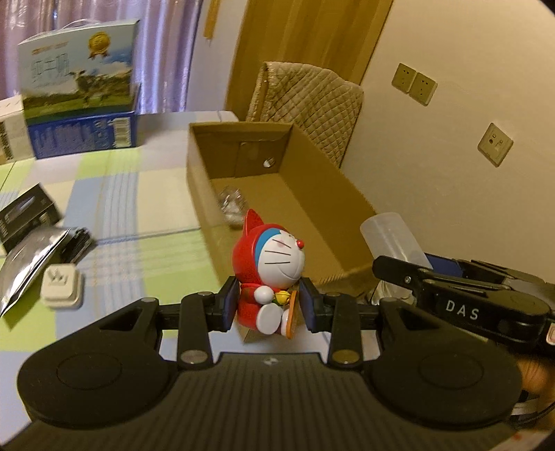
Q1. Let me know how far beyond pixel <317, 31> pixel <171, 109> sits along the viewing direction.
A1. Around 77.1 centimetres, I think.

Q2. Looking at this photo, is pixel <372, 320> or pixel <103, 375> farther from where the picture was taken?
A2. It would be pixel <372, 320>.

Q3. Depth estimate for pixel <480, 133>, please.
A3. 50.4 centimetres or so.

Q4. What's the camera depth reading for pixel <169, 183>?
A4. 48.5 centimetres or so.

